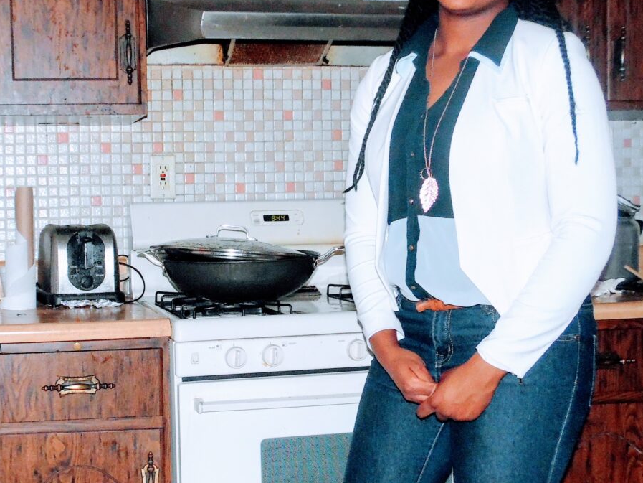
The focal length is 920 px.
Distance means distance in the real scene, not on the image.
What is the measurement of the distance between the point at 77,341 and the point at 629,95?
67.0 inches

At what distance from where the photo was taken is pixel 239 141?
2661 millimetres

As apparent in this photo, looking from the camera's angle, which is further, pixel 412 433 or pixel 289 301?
pixel 289 301

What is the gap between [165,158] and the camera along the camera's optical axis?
260 cm

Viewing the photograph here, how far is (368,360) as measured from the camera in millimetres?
1987

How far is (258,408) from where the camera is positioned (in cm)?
190

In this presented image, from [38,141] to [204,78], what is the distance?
508mm

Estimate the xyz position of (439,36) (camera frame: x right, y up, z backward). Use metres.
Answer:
(0.19, 0.33, -1.55)

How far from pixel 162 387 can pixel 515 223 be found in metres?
0.87

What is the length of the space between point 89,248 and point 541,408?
47.1 inches

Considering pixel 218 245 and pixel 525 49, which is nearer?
pixel 525 49

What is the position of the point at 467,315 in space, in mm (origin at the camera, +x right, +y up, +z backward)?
(215, -111, -1419)

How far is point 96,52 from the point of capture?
2.25 m

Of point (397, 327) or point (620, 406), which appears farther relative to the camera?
point (620, 406)

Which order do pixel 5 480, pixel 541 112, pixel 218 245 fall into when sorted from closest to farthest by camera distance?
pixel 541 112 → pixel 5 480 → pixel 218 245

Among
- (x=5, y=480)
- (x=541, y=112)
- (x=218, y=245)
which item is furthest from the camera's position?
(x=218, y=245)

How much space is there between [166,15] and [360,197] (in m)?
1.02

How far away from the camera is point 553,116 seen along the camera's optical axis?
137 cm

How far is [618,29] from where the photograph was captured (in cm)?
268

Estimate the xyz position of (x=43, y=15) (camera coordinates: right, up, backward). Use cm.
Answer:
(-69, 56, -221)

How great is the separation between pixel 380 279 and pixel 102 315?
73cm

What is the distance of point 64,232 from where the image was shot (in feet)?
7.10

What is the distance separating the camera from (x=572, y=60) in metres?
1.39
